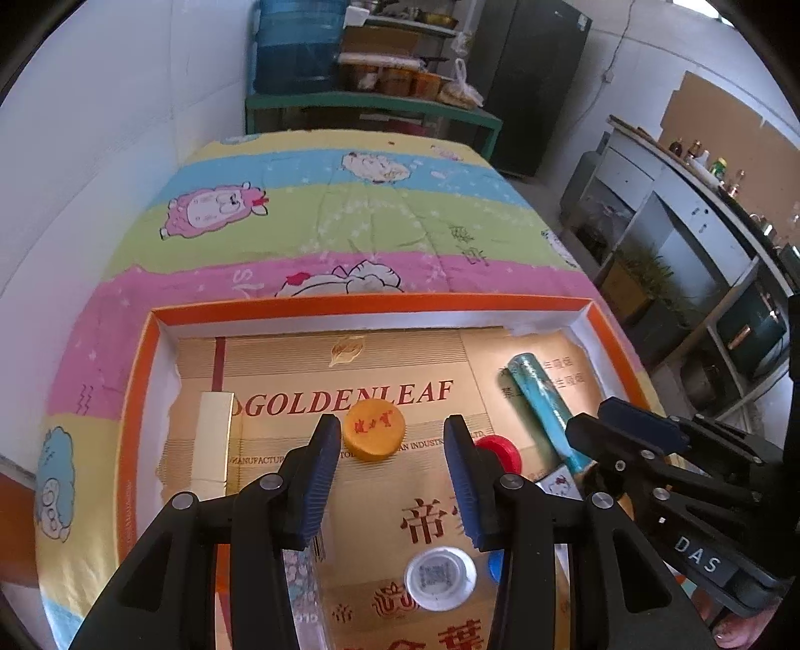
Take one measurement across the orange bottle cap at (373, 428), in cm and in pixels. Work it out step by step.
True size ≈ 3.0 cm
Edges: (371, 398), (376, 461)
Size in the image = √((376 − 371)² + (461 − 398)²) = 63 px
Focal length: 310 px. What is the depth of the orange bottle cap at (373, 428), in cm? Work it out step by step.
Depth = focal length × true size ÷ size in the image = 310 × 3.0 ÷ 63 = 14.8 cm
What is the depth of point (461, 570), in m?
0.106
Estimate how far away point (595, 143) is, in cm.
137.9
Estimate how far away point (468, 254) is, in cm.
26.0
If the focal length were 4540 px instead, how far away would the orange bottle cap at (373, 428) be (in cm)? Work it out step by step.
Depth = focal length × true size ÷ size in the image = 4540 × 3.0 ÷ 63 = 216.2 cm
